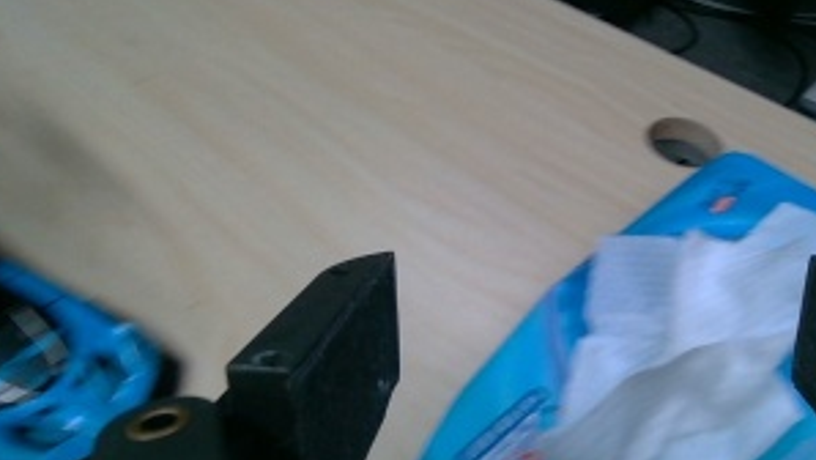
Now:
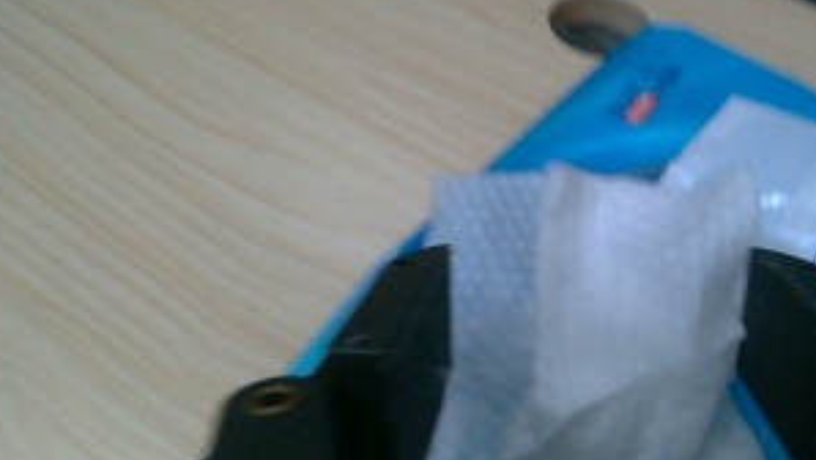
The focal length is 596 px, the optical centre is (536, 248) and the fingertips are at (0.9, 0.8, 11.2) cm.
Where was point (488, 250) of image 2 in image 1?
[628, 280]
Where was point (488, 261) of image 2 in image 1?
[628, 286]
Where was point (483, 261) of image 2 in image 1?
[625, 286]
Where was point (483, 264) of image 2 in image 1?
[625, 287]
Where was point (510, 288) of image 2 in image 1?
[642, 297]
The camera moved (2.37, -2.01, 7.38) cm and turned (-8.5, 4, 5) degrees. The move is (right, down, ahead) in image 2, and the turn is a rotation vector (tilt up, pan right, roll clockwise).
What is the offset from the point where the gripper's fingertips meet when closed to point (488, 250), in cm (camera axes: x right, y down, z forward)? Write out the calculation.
Same point in image 1: (628, 280)
Lens distortion: small
With the camera's turn undone = (628, 280) rotated by (8.5, -4, -5) degrees = (585, 185)
Shift in x = 585 - 488 = 97 px
Pixels from centre = 585 - 536 = 49 px
Depth = (focal length * move right - pixels from centre * move ahead) / shift = (596 * 2.37 - 49 * 7.38) / 97 = (1412.52 - 361.62) / 97 = 1050.9 / 97 = 10.8 cm
Right of the camera = (x - centre x) * depth / focal length = (488 - 536) * 10.8 / 596 = -0.9 cm
Down from the camera = (y - centre y) * depth / focal length = (250 - 248) * 10.8 / 596 = 0.0 cm
From the fingertips = (right, down, depth) - fingertips = (-0.9, 0.0, 10.8) - (0.9, 0.8, 11.2) = (-1.8, -0.8, -0.4) cm
Between the fingers? yes
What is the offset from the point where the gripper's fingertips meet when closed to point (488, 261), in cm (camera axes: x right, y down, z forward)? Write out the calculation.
Same point in image 1: (628, 286)
Lens distortion: small
With the camera's turn undone = (628, 286) rotated by (8.5, -4, -5) degrees = (585, 191)
Shift in x = 585 - 488 = 97 px
Pixels from centre = 585 - 536 = 49 px
Depth = (focal length * move right - pixels from centre * move ahead) / shift = (596 * 2.37 - 49 * 7.38) / 97 = (1412.52 - 361.62) / 97 = 1050.9 / 97 = 10.8 cm
Right of the camera = (x - centre x) * depth / focal length = (488 - 536) * 10.8 / 596 = -0.9 cm
Down from the camera = (y - centre y) * depth / focal length = (261 - 248) * 10.8 / 596 = 0.2 cm
From the fingertips = (right, down, depth) - fingertips = (-0.9, 0.2, 10.8) - (0.9, 0.8, 11.2) = (-1.8, -0.6, -0.4) cm
Between the fingers? yes
